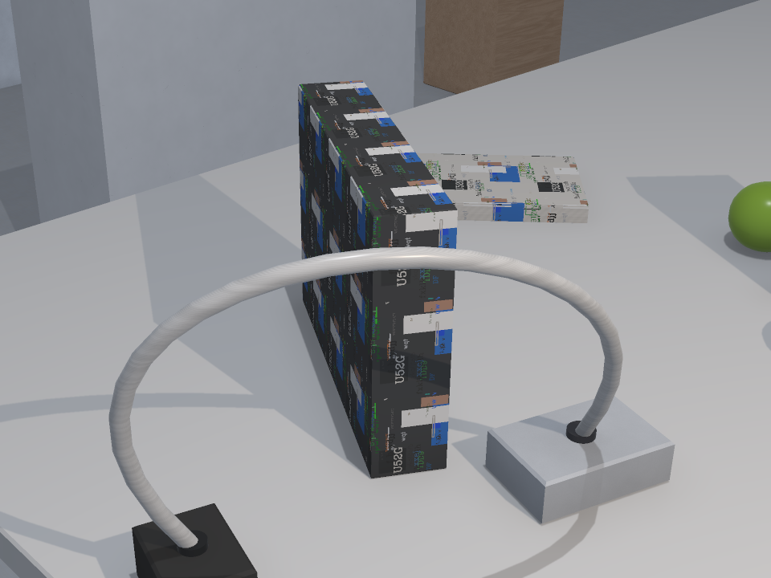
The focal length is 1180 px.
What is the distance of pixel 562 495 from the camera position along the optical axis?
0.755 m

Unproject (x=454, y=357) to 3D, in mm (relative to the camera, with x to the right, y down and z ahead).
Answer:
(56, 55, 944)

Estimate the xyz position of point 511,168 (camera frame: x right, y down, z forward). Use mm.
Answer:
(136, -129, 1259)

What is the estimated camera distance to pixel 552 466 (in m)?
0.760

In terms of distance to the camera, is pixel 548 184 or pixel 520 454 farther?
pixel 548 184

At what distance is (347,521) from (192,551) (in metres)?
0.126

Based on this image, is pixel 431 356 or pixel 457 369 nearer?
pixel 431 356

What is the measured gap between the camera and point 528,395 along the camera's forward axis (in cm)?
89.6

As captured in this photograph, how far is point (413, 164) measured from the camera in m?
0.784

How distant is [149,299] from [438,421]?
0.346 m

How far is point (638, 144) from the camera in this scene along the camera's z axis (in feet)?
4.529

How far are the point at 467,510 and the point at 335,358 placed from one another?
0.583 ft

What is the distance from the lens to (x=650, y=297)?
104.0cm

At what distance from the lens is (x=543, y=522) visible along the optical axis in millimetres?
758

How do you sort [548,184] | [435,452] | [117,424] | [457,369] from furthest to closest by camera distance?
[548,184] → [457,369] → [435,452] → [117,424]

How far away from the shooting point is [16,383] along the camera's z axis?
90.2 centimetres

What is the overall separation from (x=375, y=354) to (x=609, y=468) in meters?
0.171

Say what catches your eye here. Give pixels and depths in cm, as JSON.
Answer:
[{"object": "box", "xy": [384, 311], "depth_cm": 74.1}]
